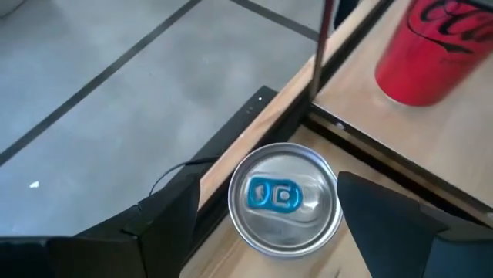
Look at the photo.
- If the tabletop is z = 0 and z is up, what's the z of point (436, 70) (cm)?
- 4.6cm
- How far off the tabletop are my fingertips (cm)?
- 9.6cm
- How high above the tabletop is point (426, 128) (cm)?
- 0.0cm
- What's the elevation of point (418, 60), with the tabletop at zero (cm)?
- 4.8cm
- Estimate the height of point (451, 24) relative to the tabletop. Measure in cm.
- 8.2cm
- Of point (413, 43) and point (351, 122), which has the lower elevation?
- point (351, 122)
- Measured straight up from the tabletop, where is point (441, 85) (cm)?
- 3.1cm
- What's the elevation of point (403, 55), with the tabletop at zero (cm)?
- 4.4cm
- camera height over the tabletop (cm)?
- 20.4cm
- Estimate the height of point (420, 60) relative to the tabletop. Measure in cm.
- 4.9cm
